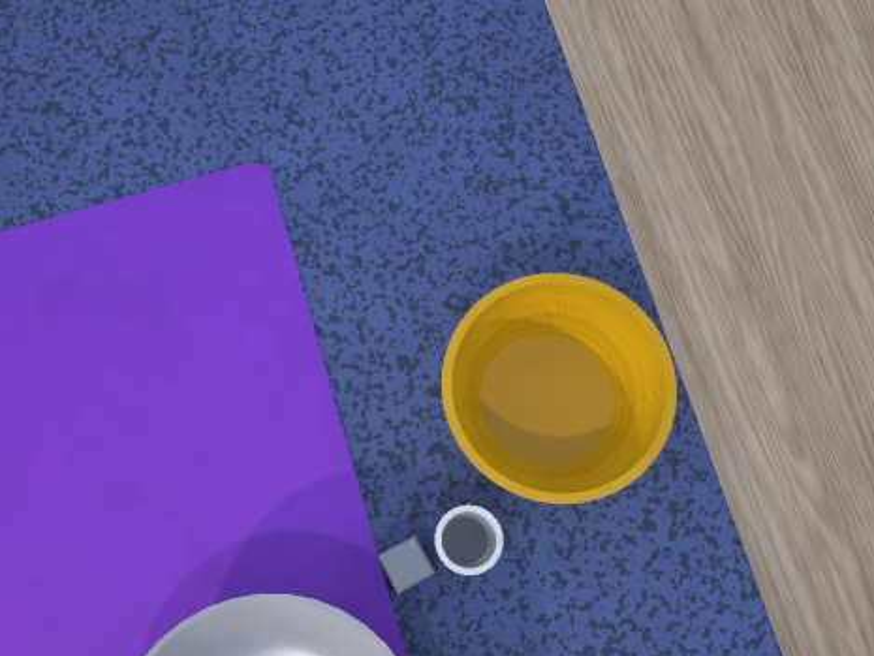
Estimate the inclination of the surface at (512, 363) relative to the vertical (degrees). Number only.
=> 90
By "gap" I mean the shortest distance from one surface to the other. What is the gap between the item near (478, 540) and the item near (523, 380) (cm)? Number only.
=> 1.3
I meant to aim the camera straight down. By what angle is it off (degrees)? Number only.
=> 15
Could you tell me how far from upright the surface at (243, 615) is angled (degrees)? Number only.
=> 31
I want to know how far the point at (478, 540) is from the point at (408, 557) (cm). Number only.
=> 4.0
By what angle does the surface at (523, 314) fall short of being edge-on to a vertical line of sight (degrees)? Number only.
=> 23
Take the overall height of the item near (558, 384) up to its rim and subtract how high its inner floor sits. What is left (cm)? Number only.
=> 4.2
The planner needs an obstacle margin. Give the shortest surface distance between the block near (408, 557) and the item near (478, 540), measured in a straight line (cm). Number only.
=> 0.6
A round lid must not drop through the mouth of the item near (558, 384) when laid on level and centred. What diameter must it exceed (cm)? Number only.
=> 10.1
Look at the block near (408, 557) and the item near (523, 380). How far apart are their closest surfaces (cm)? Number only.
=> 4.7
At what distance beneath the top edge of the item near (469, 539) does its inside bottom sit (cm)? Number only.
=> 4.3
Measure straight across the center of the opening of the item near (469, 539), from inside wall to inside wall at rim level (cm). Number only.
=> 2.5
